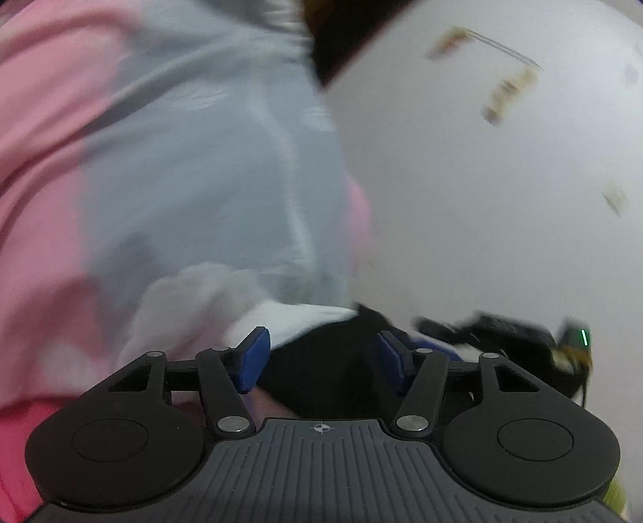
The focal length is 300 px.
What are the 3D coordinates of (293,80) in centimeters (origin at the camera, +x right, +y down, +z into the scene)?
(-3.3, -20.9, 30.5)

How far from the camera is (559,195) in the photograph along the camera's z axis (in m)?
0.79

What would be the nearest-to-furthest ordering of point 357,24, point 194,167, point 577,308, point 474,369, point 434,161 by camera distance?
point 474,369, point 194,167, point 577,308, point 434,161, point 357,24

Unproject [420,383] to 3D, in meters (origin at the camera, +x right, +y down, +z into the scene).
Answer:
(0.027, 0.034, 0.076)

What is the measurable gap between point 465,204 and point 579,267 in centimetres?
48.1

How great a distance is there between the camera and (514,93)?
900 millimetres

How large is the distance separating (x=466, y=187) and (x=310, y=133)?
901 millimetres

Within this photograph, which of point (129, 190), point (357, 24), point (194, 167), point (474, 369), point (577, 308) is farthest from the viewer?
point (357, 24)

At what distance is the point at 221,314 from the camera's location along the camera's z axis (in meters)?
0.18

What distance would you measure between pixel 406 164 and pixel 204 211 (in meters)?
1.11

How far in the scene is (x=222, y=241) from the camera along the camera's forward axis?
0.20 metres

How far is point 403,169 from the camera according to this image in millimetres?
1154

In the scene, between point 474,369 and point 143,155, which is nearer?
point 474,369

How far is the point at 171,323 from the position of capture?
0.579ft

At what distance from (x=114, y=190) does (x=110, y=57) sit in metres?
0.10

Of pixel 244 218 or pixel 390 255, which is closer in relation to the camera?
pixel 244 218

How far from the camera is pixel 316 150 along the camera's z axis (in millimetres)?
294

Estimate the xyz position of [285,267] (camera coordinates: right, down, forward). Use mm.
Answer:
(-27, 4, 230)

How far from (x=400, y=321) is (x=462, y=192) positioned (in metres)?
0.53

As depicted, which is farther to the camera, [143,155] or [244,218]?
[244,218]

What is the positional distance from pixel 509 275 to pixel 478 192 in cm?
31.9

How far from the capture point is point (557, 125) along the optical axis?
798 mm

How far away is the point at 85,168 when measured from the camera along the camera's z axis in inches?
5.33
